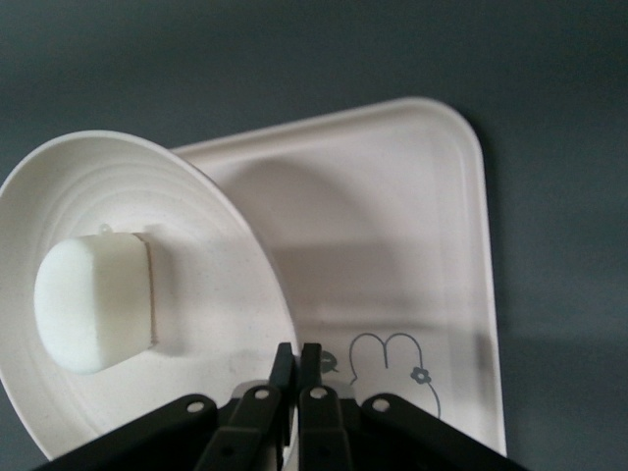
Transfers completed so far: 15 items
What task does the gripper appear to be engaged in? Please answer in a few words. Handling a round dish
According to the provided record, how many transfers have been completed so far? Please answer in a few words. 15 items
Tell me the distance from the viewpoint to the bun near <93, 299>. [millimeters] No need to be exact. 161 mm
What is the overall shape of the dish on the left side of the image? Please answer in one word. Round
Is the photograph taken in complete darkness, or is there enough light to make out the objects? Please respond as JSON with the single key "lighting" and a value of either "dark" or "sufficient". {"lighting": "sufficient"}
